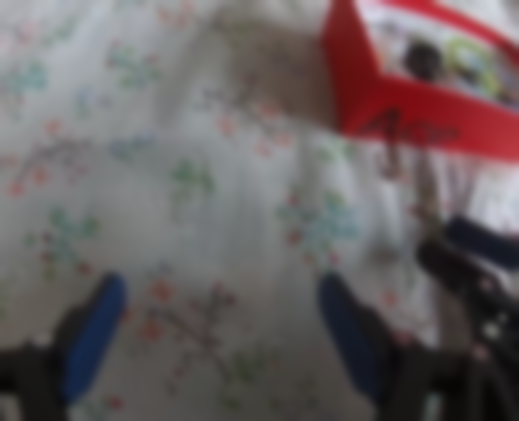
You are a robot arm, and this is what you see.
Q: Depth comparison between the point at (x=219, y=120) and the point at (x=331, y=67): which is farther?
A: point at (x=331, y=67)
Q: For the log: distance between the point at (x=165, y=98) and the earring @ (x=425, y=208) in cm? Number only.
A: 16.9
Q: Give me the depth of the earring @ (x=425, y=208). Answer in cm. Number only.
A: 16.8
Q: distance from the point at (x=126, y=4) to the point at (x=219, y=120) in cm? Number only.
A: 14.1
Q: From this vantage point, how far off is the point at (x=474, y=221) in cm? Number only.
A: 15.0
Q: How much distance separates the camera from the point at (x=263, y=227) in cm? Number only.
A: 15.0
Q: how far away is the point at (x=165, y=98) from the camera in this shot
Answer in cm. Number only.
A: 15.6
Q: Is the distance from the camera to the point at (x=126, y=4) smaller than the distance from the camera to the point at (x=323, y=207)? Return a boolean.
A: False
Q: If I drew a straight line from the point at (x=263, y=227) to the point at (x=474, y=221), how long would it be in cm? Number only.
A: 13.0
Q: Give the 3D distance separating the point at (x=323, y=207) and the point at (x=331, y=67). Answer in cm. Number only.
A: 10.0
